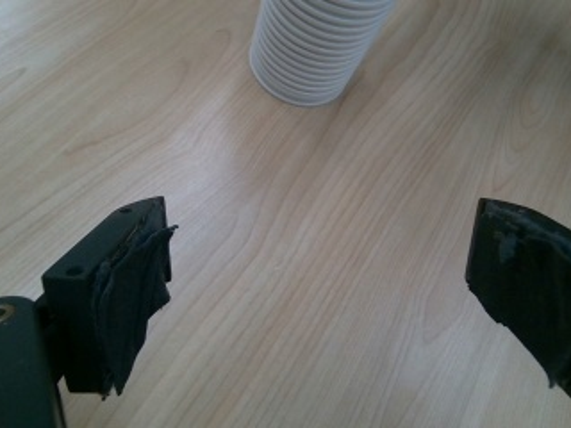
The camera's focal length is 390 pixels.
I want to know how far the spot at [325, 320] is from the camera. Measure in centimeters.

Approximately 21 cm

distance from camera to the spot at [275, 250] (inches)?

Approximately 9 in

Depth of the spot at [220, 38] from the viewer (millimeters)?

Approximately 270 mm

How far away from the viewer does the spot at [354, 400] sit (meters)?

Approximately 0.20 m

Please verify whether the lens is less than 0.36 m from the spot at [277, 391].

Yes

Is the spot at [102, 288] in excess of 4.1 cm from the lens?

Yes

